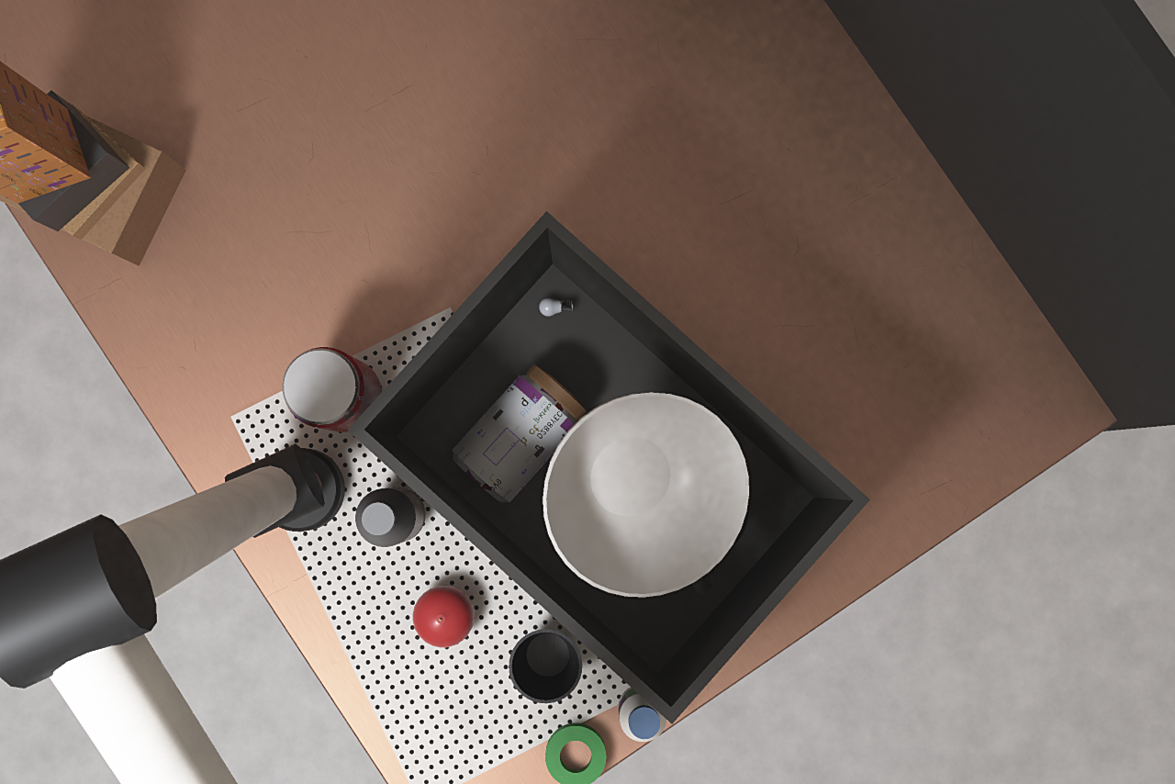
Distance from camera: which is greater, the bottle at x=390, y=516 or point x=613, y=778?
point x=613, y=778
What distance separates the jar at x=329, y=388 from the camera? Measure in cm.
133 cm
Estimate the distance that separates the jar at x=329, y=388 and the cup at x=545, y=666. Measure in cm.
37 cm
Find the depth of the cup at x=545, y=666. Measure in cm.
146 cm
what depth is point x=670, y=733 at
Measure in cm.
220 cm
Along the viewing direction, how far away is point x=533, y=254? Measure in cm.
132 cm
